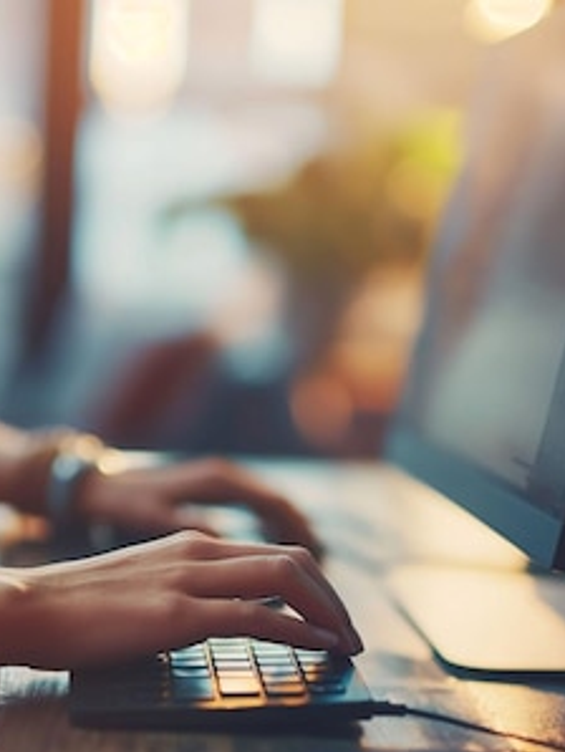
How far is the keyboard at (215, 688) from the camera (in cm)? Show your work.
Opposite edges: (67, 706), (403, 706)
Physical size ~ 17.8 cm
Apparent size = 403 - 67 = 336 px
Focal length ~ 1220 px
Distance = focal length * physical size / apparent size = 1220 * 17.8 / 336 = 64.6 cm
